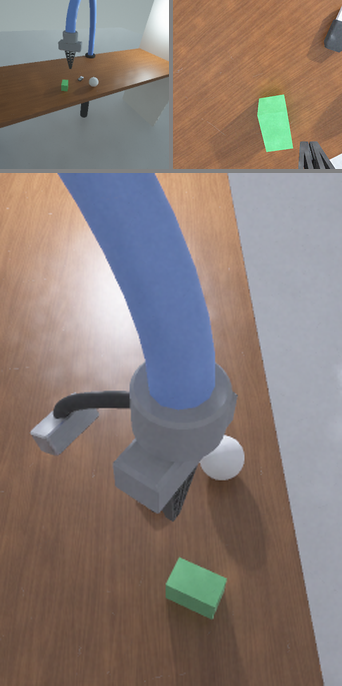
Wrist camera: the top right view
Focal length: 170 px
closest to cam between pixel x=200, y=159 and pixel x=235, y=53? pixel x=235, y=53
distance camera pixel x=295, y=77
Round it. around 21 cm
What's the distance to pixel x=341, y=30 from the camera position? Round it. around 17 cm
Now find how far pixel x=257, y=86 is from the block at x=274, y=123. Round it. around 5 cm
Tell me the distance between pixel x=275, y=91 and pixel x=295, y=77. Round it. around 3 cm
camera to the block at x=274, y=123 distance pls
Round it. around 20 cm
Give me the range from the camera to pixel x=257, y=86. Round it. around 22 cm
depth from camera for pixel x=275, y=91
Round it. around 22 cm
